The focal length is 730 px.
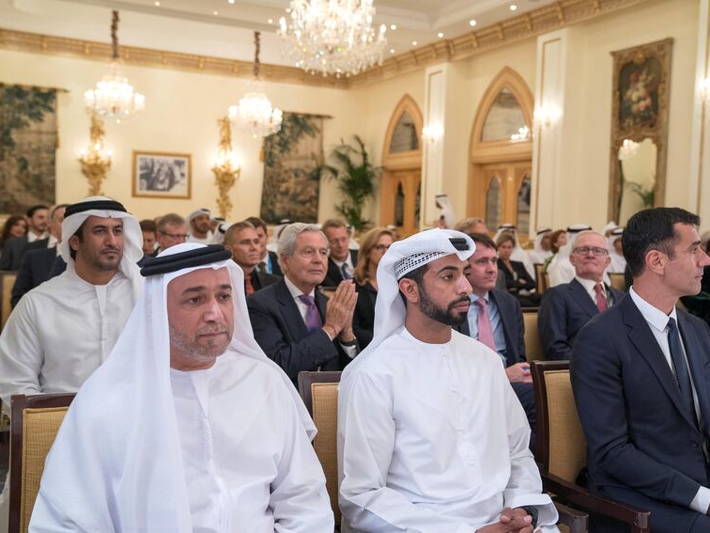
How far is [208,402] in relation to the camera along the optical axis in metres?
2.05

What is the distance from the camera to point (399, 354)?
251 cm

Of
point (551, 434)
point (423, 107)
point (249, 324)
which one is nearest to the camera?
point (249, 324)

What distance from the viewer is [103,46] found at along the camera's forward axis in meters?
14.2

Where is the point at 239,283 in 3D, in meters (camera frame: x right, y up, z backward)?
(-0.35, -0.05, -2.19)

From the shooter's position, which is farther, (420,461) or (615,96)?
(615,96)

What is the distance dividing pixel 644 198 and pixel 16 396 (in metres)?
9.43

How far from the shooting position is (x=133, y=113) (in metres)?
12.7

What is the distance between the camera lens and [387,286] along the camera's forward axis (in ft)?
8.51

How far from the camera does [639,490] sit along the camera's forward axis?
102 inches

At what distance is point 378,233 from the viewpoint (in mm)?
4845

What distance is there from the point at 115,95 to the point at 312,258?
954 cm

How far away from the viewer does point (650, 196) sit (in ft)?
32.7

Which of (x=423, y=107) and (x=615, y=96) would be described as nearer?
(x=615, y=96)

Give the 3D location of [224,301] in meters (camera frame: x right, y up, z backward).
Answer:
(-0.37, -0.10, -2.07)

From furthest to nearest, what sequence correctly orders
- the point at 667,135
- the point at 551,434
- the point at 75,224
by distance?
the point at 667,135 → the point at 75,224 → the point at 551,434

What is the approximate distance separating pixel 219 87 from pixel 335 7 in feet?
23.9

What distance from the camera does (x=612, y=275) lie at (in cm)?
732

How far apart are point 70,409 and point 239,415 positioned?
457 millimetres

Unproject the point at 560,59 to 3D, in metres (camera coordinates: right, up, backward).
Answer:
(3.07, 3.09, -10.90)

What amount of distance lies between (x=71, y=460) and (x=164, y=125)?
13.8m

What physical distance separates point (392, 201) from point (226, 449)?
14.1 metres

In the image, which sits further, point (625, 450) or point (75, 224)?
point (75, 224)
